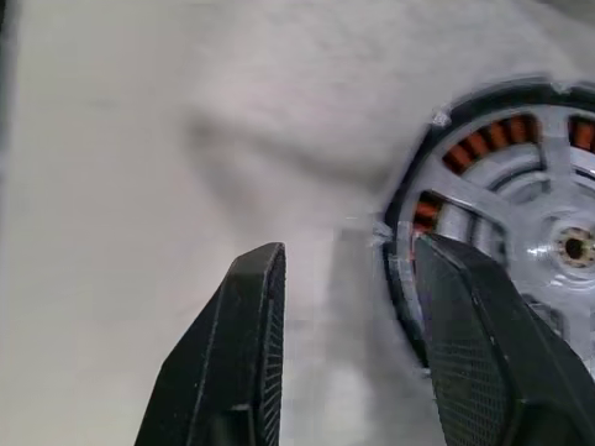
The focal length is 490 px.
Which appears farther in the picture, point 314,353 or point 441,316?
point 314,353

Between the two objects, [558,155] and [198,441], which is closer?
[198,441]

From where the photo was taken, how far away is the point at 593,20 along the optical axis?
0.582 feet

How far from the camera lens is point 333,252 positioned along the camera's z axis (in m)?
0.153

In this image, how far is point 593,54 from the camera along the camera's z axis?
17.4cm

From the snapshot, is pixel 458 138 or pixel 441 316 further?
pixel 458 138

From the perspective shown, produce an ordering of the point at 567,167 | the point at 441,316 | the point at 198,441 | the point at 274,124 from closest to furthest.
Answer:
the point at 198,441
the point at 441,316
the point at 567,167
the point at 274,124

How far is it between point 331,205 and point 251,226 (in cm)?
2.7

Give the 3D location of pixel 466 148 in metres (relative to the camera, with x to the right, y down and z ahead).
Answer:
(0.046, -0.020, 0.131)

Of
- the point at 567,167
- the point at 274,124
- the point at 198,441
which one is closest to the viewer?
the point at 198,441

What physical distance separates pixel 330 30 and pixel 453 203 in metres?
0.090

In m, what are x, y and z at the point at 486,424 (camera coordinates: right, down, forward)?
(0.025, 0.027, 0.064)

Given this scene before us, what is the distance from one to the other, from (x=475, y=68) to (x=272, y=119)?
3.01 inches

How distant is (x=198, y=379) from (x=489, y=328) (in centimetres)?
4.0

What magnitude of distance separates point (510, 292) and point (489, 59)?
130 mm

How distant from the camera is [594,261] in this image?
0.386ft

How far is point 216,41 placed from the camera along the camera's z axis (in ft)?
0.580

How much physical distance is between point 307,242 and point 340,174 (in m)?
0.026

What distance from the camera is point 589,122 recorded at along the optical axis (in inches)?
5.06

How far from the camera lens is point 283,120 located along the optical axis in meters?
0.168

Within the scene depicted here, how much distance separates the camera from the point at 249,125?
0.167 meters

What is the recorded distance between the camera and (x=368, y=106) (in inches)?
6.68

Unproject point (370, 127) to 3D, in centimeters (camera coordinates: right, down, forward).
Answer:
(2.5, -3.3, 16.7)
